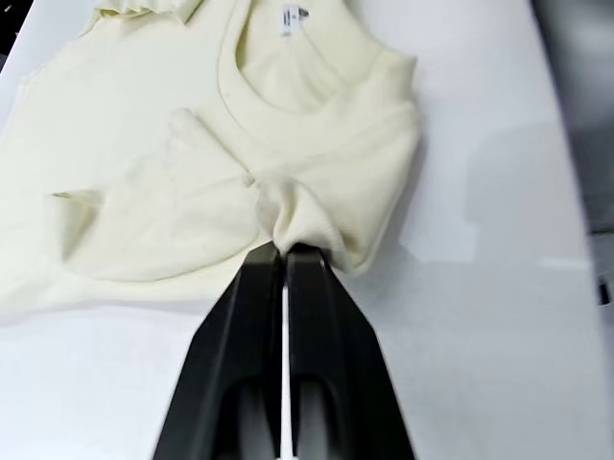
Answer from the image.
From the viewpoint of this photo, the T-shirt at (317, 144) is 14.0 cm away.
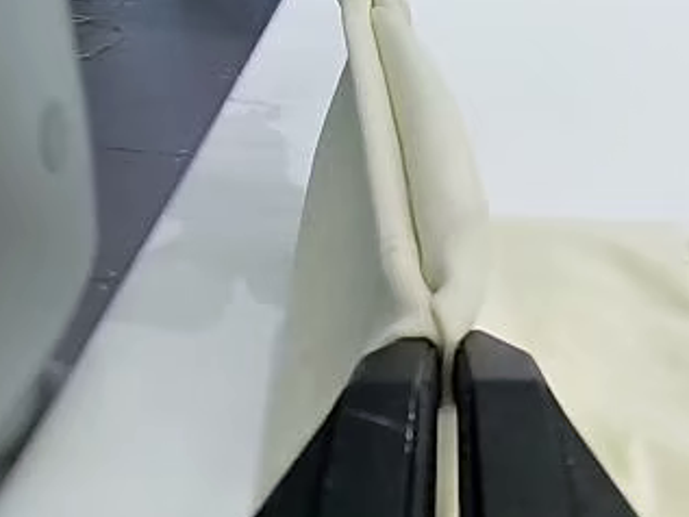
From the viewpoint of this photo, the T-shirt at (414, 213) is 11.4 cm away.
